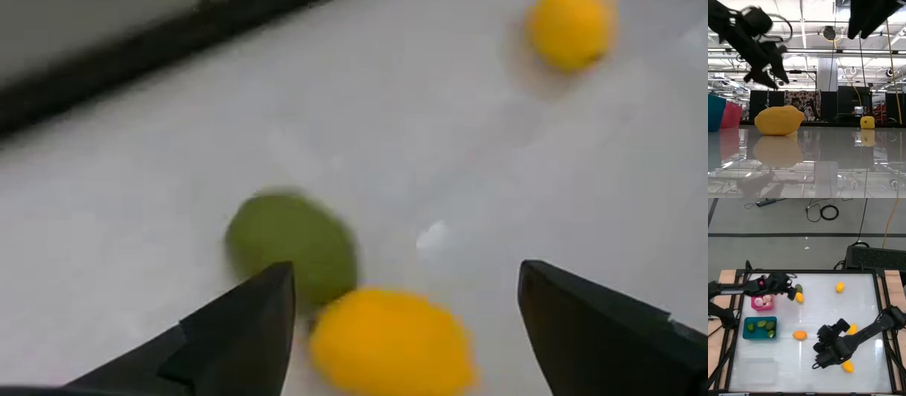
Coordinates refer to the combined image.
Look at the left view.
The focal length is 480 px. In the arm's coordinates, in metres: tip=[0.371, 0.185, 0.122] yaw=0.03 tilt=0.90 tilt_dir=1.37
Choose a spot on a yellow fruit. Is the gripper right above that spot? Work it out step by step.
Yellow fruit: at (392, 346)
Where the gripper would land: (319, 370)
Offset right in the image ≈ 0.024 m
Offset up in the image ≈ 0.007 m
Image right, in the arm's axes = (cos(yaw), sin(yaw)) = (cos(0.03), sin(0.03)) = (1.000, 0.030)
Image up, in the arm's axes = (-sin(yaw), cos(yaw)) = (-0.030, 1.000)
Move = offset right * image right + offset up * image up = 0.024 * (1.000, 0.030) + 0.007 * (-0.030, 1.000) = (0.024, 0.008) m
Target = tip + move = (0.371, 0.185) + (0.024, 0.008) = (0.395, 0.193) m
Length of the move = sqrt(0.024^2 + 0.008^2) = 0.025 m
Lined up (within 0.02 m)? 0.025 >= 0.02, so no
